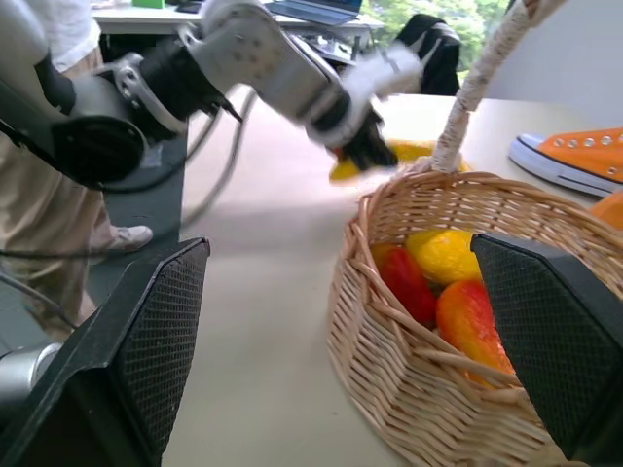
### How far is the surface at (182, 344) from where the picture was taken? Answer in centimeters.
7.9 centimeters.

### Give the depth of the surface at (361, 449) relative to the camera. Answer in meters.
0.219 meters.

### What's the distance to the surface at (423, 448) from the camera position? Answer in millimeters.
200 millimeters.

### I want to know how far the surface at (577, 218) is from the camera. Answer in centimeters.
26.9 centimeters.

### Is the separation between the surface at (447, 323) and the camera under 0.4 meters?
Yes.

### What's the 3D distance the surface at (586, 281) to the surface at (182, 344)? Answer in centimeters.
7.8 centimeters.

